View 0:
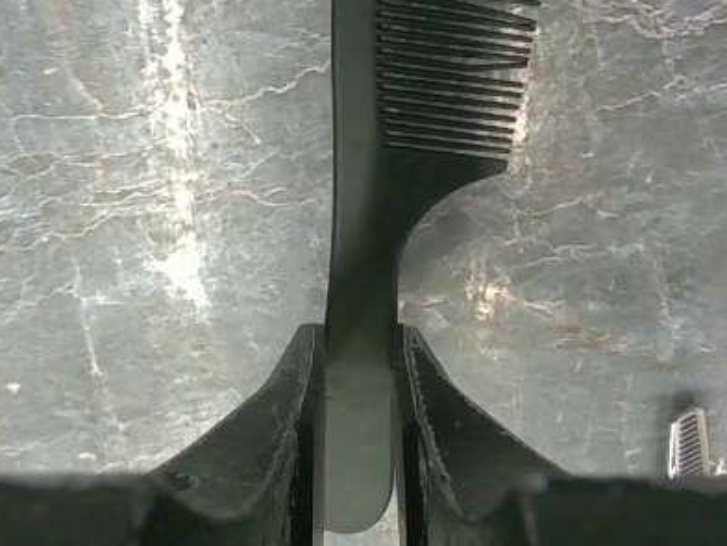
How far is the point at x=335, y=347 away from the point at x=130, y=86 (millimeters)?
The direct distance between the point at x=335, y=347 and the point at x=130, y=86 works out to 68 millimetres.
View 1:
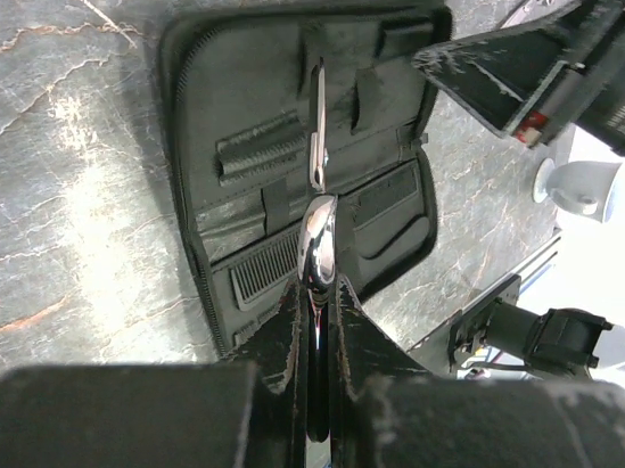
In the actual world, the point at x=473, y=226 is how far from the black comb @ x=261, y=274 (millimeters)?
From the point at x=473, y=226 to the black comb @ x=261, y=274 it is 319 millimetres.
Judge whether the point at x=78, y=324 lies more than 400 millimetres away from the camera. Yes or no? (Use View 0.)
No.
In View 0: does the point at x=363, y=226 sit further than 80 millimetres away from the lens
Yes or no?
Yes.
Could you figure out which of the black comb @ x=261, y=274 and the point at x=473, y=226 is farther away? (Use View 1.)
Between the black comb @ x=261, y=274 and the point at x=473, y=226, the more distant from the lens is the point at x=473, y=226.
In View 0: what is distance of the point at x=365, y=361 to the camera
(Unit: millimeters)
The distance between the lens and the point at x=365, y=361 is 153 millimetres.
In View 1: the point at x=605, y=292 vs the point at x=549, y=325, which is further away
Between the point at x=549, y=325 and the point at x=605, y=292, the one that lies farther from the camera is the point at x=605, y=292.
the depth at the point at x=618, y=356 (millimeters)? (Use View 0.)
The photo places the point at x=618, y=356 at a depth of 172 millimetres.
